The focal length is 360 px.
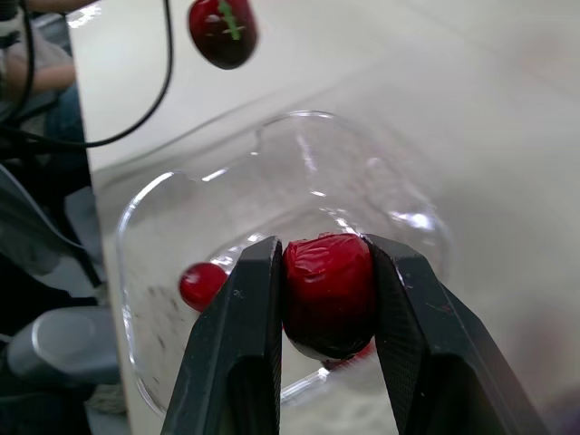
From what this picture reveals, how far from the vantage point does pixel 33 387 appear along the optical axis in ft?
1.287

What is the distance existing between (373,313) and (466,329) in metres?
0.024

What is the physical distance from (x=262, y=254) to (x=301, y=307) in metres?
0.015

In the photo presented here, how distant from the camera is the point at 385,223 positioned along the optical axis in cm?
24.7

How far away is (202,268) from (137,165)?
0.564 ft

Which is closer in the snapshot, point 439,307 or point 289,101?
point 439,307

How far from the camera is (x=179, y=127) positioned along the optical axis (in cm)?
37.2

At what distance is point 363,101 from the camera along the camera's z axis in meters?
0.324

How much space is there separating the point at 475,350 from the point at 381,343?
0.023 meters

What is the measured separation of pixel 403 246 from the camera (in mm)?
84

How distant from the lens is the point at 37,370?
383 mm

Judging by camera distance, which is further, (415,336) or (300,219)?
(300,219)

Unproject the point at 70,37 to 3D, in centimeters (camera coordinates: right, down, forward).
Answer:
(-35.5, -29.0, 56.6)

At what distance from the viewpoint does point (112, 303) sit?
0.873 feet

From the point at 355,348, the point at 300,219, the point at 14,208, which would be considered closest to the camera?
the point at 355,348

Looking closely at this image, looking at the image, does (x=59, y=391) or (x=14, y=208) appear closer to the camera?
(x=59, y=391)

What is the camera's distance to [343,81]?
0.348m

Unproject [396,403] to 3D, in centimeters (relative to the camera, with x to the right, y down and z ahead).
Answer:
(2.1, 3.7, 7.0)

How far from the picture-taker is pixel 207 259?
272 millimetres

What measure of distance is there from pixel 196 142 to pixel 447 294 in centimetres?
32.3

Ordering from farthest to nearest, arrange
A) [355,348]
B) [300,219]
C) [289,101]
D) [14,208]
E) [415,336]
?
[14,208] → [289,101] → [300,219] → [355,348] → [415,336]

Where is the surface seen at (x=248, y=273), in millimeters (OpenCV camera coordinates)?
(-9, 12, 74)
